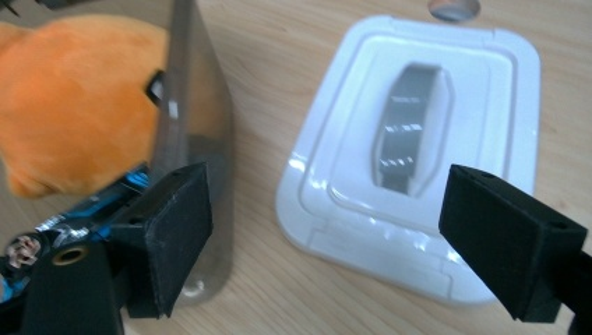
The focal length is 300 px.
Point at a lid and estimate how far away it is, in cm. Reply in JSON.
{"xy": [419, 140], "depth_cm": 20.6}
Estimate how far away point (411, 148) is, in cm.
20.8
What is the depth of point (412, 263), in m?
0.204
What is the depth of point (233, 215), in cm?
23.9
